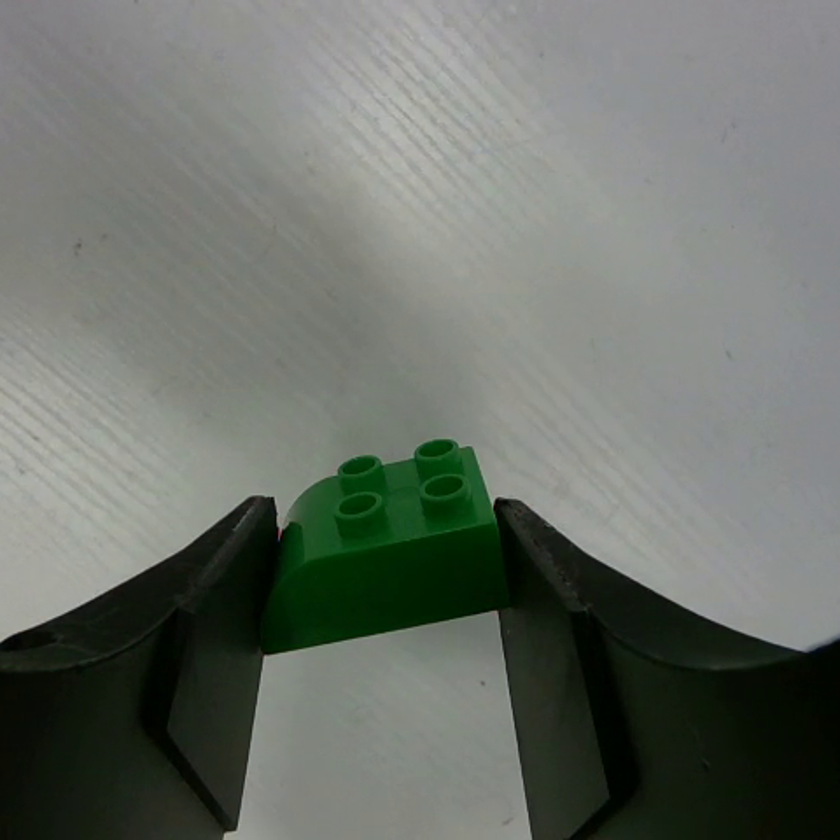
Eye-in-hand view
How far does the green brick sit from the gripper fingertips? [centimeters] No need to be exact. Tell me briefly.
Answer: 3cm.
